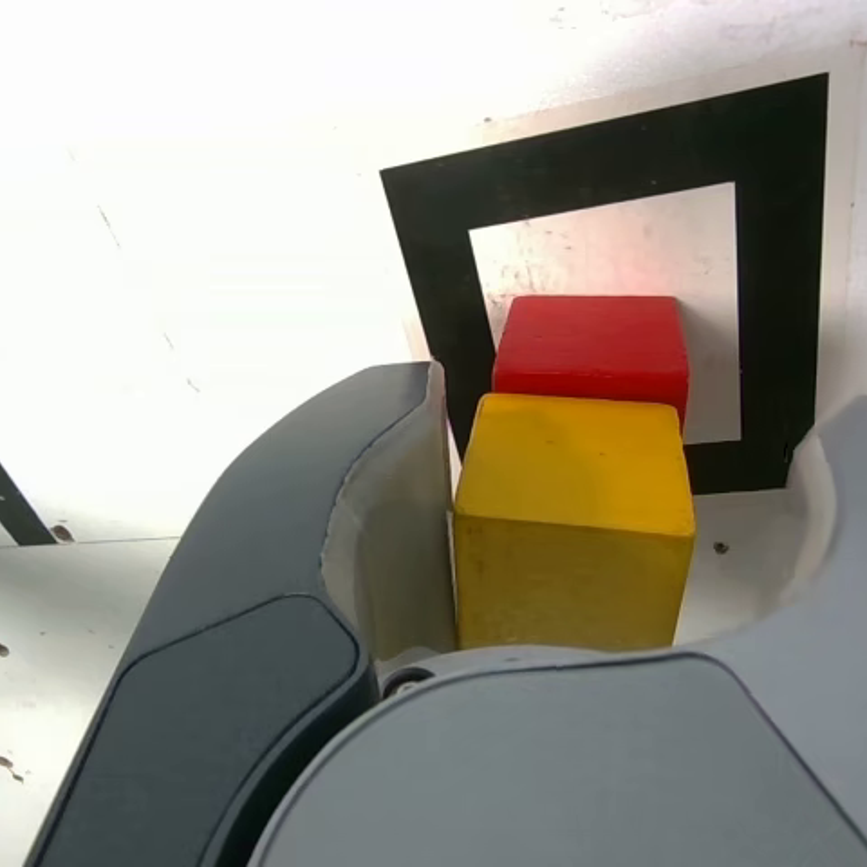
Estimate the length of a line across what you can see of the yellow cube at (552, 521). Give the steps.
Actual size ≈ 3.9 cm
Endpoints: (454, 520), (694, 523)
Size in pixels = √((694 - 454)² + (523 - 520)²) = 240 px
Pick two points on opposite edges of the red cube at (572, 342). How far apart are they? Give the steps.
Actual size ≈ 4.1 cm
Endpoints: (504, 330), (687, 362)
Size in pixels = √((687 - 504)² + (362 - 330)²) = 186 px
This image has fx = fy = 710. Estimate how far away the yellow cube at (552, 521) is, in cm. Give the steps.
Distance from the camera = focal length · actual size / size in pixels = 710 · 3.9 / 240 = 11.5 cm
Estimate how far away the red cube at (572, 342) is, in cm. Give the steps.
Distance from the camera = focal length · actual size / size in pixels = 710 · 4.1 / 186 = 15.7 cm
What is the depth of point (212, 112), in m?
0.168
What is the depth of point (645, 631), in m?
0.123
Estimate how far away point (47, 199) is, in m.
0.190
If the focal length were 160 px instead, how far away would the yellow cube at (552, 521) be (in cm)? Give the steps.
Distance from the camera = focal length · actual size / size in pixels = 160 · 3.9 / 240 = 2.6 cm
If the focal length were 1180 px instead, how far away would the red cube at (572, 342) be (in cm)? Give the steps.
Distance from the camera = focal length · actual size / size in pixels = 1180 · 4.1 / 186 = 26.0 cm
